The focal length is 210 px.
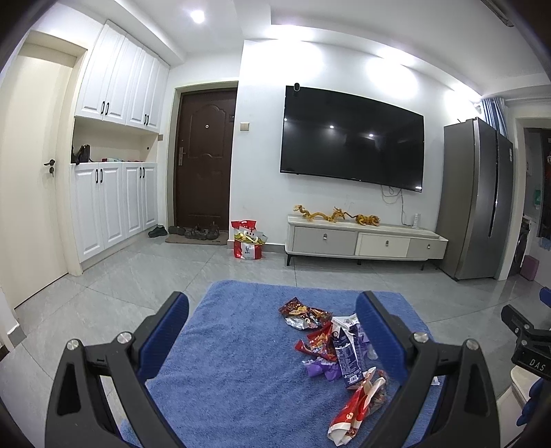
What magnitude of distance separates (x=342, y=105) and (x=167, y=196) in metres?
2.375

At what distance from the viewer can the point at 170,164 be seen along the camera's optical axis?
250.5 centimetres

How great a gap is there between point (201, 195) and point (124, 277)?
1604mm

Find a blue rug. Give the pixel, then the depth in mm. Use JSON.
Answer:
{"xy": [234, 348], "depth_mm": 375}

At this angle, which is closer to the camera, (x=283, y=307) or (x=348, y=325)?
(x=348, y=325)

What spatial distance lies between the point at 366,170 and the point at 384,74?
120.4 cm

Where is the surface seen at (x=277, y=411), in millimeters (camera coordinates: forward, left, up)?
(241, -9, -278)

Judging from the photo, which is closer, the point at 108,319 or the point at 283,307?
the point at 283,307

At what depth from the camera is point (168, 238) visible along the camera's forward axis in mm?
2387

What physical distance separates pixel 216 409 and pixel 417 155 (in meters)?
2.491

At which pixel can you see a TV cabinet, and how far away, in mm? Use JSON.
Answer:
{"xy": [365, 240], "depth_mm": 1816}

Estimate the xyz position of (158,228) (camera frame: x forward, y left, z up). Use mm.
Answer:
(2457, 1471, 52)

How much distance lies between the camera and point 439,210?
193.9 centimetres

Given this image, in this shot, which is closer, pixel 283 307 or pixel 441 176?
pixel 283 307

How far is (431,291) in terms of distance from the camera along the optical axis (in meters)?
1.443

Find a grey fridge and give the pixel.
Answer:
(477, 200)

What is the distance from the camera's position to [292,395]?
0.274 m

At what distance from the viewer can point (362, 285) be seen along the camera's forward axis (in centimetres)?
158.8

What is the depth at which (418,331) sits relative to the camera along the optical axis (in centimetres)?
40.1

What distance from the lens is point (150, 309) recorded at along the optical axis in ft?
3.583

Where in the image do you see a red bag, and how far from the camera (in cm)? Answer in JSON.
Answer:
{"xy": [247, 240], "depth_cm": 194.4}
